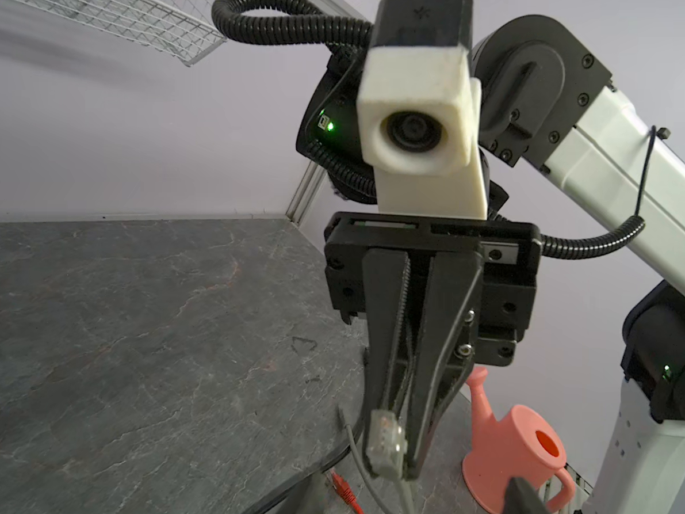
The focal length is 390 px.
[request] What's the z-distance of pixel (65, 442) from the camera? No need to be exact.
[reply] Pixel (65, 442) has a depth from the camera of 37 centimeters.
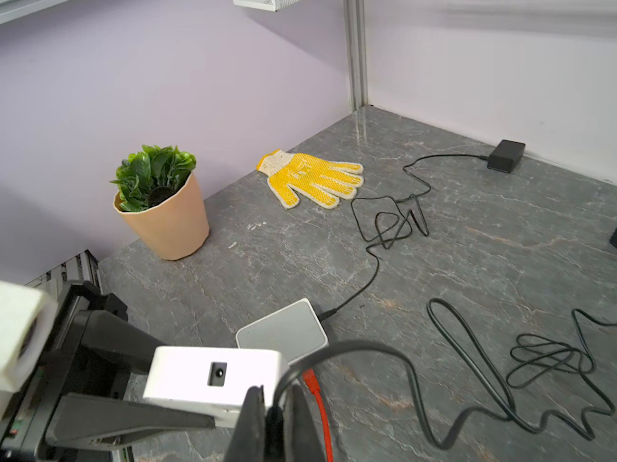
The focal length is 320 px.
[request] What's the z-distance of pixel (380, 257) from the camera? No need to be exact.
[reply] Pixel (380, 257) has a depth from the camera of 48 centimeters.
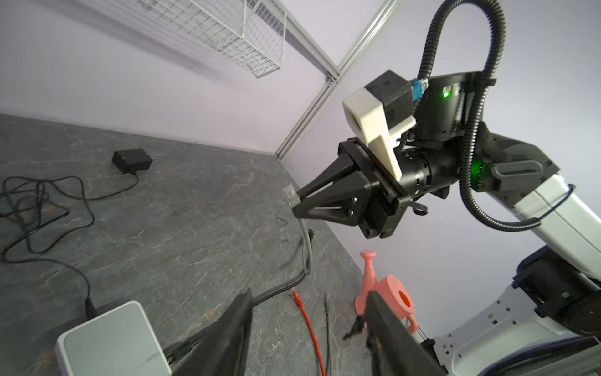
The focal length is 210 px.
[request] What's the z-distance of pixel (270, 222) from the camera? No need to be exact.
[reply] Pixel (270, 222) has a depth from the camera of 59 centimeters.
